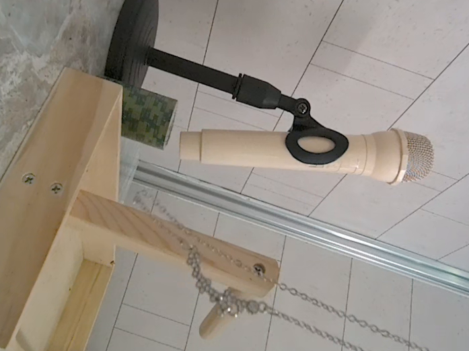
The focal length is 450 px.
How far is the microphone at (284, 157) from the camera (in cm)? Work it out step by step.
Real size ≈ 22.5 cm
Endpoints: (180, 157), (433, 157)
Size in pixels = 433 - 180 = 253 px
Depth = focal length · real size / size in pixels = 450 · 22.5 / 253 = 40.0 cm
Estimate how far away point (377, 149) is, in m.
0.40
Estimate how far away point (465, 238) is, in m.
0.74
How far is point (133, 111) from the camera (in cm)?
33.8
